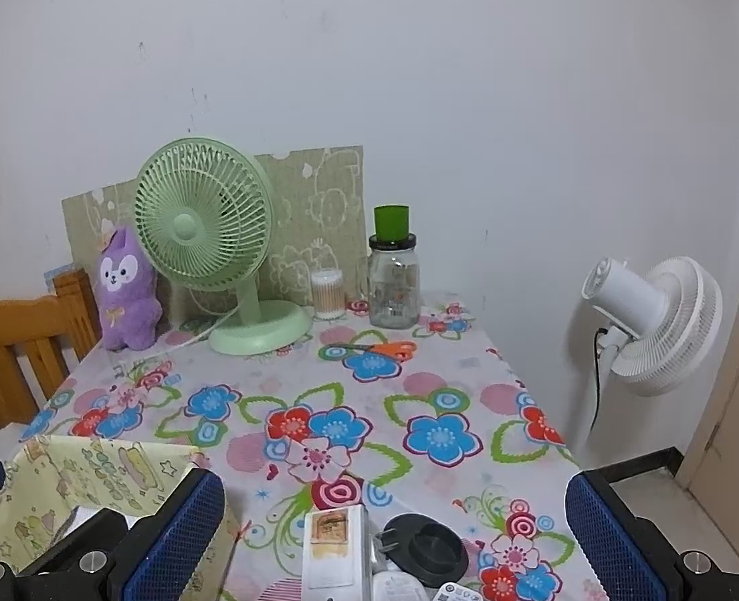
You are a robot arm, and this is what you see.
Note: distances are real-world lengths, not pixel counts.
(1) how far point (99,531) from point (723,527)
Solution: Approximately 153.1 cm.
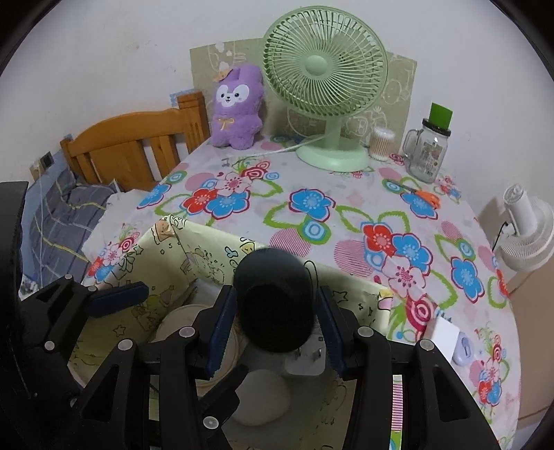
(2) how far point (255,141) from point (175,311)
Solution: Approximately 47.7 cm.
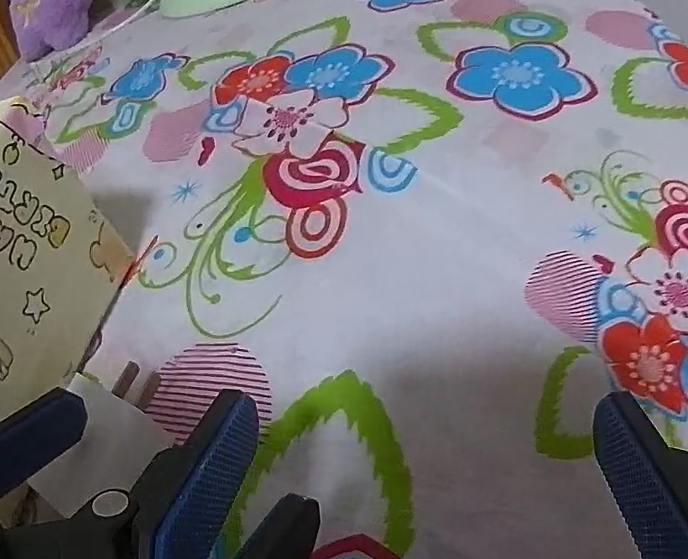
(3) how far point (360,1) from point (386,552)
Solution: Approximately 38.1 cm.
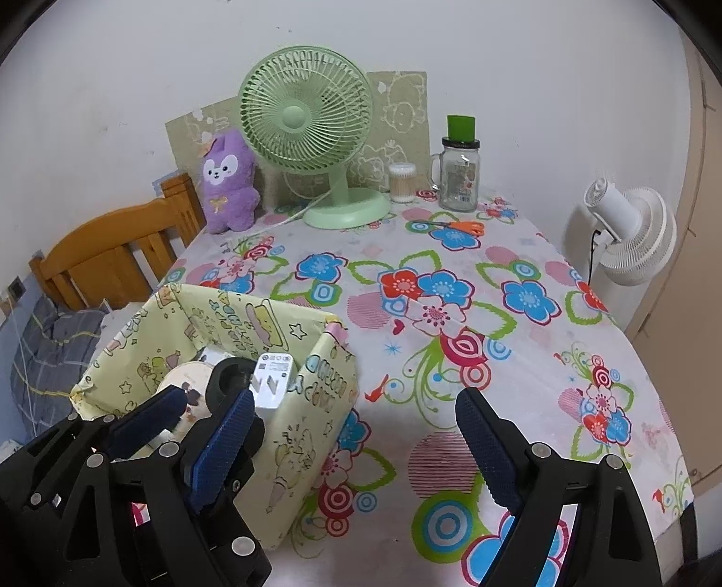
(4) how far point (506,289) from point (550,227)
Solution: Approximately 54.0 cm.
